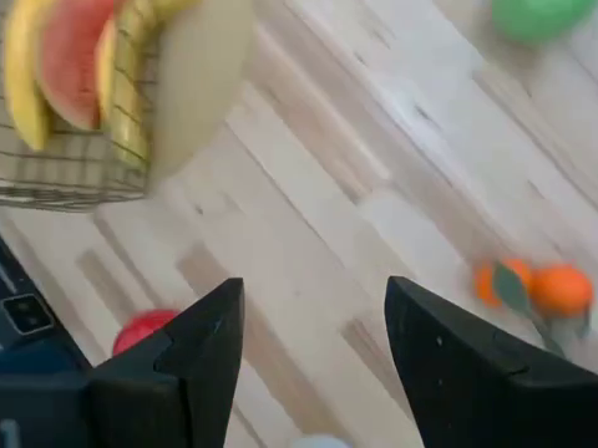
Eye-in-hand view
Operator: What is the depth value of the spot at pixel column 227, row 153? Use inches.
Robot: Roughly 15.9in from the viewpoint.
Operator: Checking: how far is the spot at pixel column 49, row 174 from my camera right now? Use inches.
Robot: Looks like 16.8in.
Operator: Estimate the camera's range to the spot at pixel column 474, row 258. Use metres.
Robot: The camera is 0.371m from the spot at pixel column 474, row 258.
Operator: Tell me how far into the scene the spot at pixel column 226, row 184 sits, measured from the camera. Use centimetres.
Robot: Approximately 40.2cm.
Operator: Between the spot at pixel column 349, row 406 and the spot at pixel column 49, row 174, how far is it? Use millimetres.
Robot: Straight line: 397mm.
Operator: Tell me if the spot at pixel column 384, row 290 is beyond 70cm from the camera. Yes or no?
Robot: no
